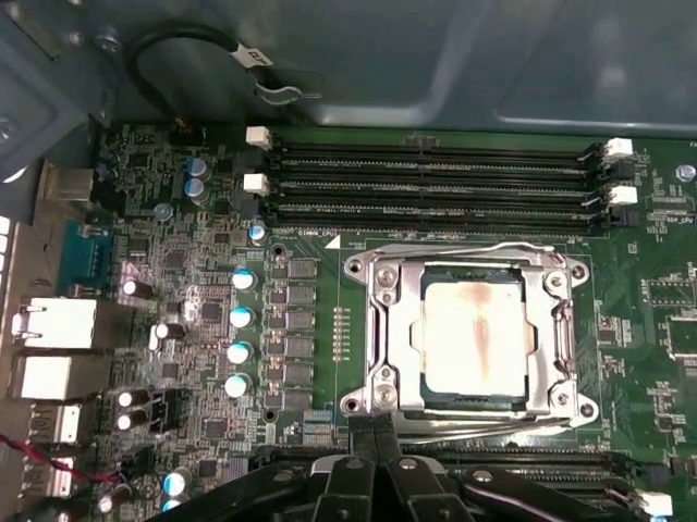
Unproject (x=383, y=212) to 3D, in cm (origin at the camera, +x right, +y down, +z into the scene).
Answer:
(1.6, -2.2, 18.3)

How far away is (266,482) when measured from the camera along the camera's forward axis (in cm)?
10.1

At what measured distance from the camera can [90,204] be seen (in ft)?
0.533

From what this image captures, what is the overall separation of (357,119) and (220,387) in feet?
0.418

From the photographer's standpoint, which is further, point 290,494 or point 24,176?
point 24,176

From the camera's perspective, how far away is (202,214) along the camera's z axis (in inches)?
7.16

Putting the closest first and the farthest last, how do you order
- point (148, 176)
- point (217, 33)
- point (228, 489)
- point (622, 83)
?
point (228, 489) → point (217, 33) → point (622, 83) → point (148, 176)

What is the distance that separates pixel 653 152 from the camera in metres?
0.192

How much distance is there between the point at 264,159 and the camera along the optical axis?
0.560 ft

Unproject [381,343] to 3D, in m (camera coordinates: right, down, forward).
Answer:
(0.014, 0.031, 0.170)

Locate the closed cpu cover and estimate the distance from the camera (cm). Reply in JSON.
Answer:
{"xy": [566, 327], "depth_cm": 17.2}

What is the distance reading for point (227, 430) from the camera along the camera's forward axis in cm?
16.8

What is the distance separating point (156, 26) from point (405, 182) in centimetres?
10.6

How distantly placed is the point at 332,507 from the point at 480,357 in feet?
0.319

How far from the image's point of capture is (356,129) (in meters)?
0.190

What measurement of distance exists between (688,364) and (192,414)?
20.3cm

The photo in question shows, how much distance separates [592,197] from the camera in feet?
0.585

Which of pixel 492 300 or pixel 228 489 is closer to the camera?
pixel 228 489
